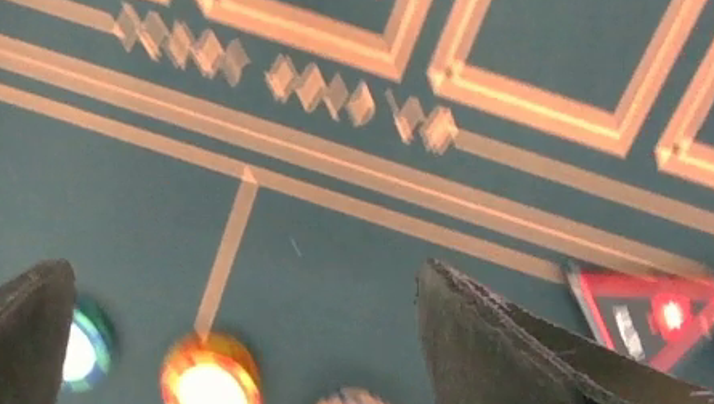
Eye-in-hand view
Depth reading at the surface at (310, 329)? No need to be exact. Don't use digits.
thirty centimetres
I'm trying to tell which is farther from the camera, the surface at (332, 353) or the surface at (451, 23).
the surface at (332, 353)
Has the surface at (565, 26) got more than 10 centimetres of space between it and the camera? Return a boolean.
true
